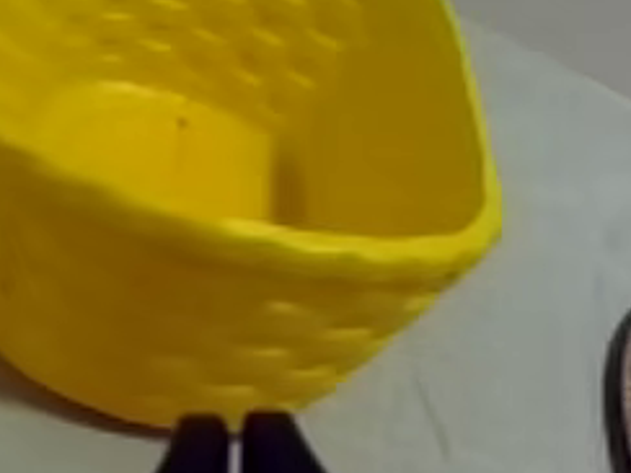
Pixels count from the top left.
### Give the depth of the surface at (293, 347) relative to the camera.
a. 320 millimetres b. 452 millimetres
a

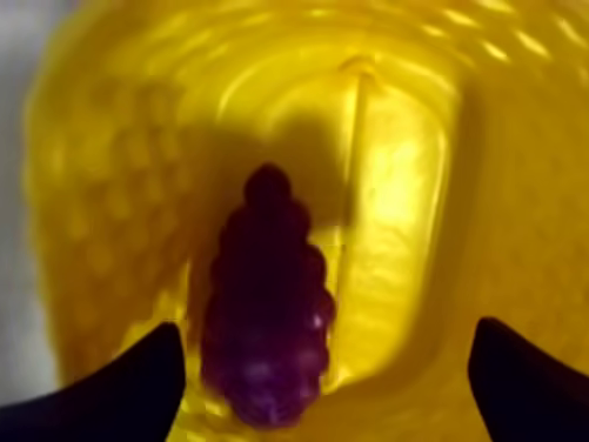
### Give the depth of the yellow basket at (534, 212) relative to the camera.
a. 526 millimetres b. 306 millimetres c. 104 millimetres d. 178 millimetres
d

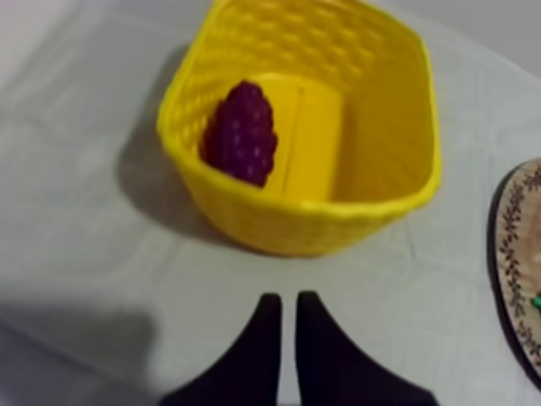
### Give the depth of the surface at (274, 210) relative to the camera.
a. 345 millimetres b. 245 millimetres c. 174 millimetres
b

